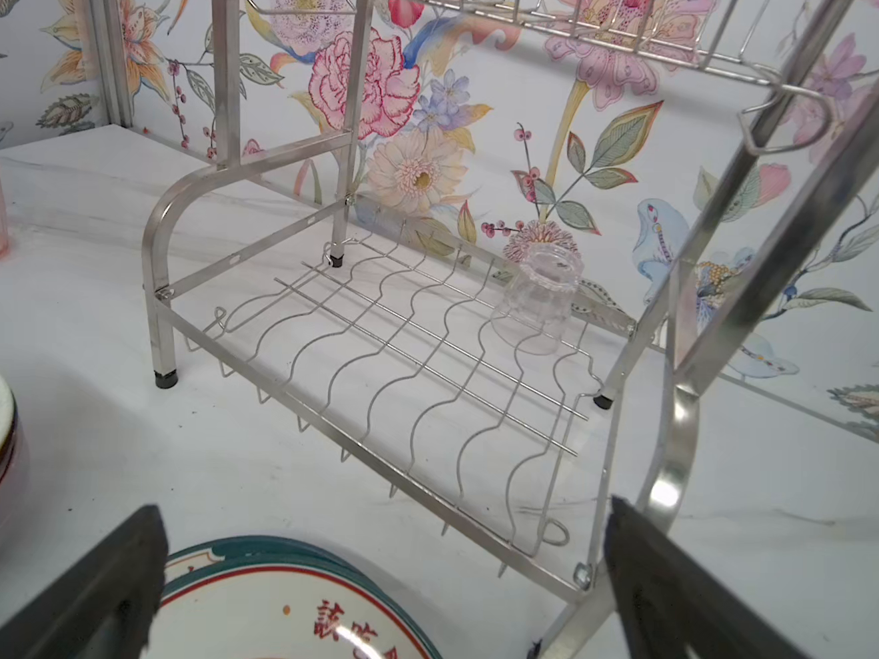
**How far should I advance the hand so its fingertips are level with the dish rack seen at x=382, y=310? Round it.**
35 cm

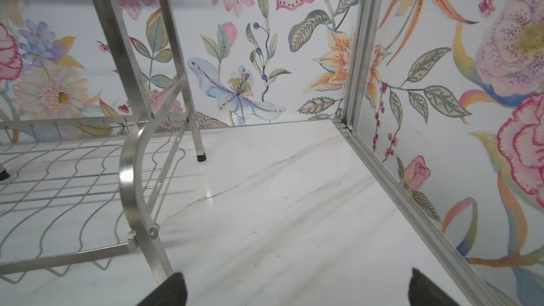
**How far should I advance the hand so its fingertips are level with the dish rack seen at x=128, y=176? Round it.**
9 cm

